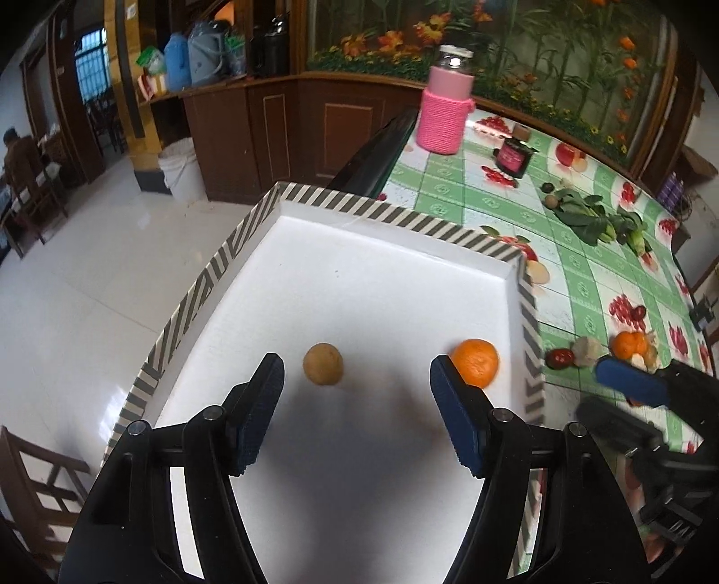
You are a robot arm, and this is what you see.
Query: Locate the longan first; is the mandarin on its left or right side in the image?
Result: Right.
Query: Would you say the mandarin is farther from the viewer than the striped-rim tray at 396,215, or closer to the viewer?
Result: Closer.
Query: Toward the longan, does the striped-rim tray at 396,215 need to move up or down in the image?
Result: Down.
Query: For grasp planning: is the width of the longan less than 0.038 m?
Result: Yep.
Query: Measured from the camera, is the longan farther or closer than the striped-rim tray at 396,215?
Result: Closer.
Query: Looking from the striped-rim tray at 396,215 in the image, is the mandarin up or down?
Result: Down.
